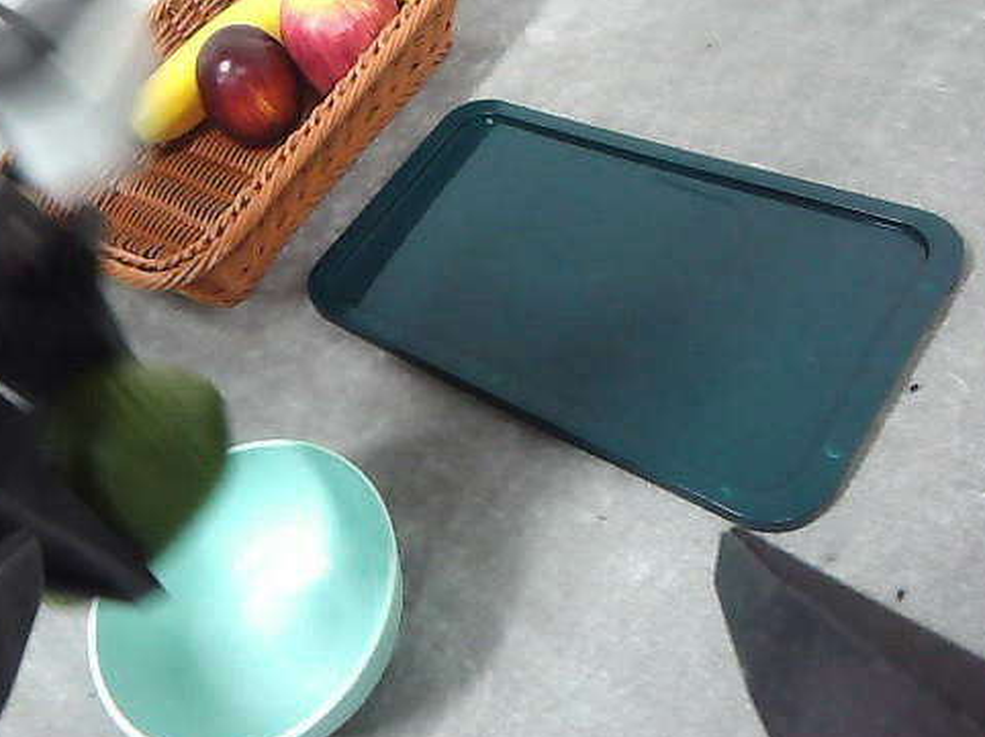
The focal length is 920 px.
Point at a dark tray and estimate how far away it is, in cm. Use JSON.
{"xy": [648, 311], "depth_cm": 41.2}
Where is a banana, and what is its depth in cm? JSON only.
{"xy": [189, 66], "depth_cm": 55.3}
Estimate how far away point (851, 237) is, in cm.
40.2
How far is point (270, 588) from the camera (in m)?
0.397
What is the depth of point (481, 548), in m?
0.375
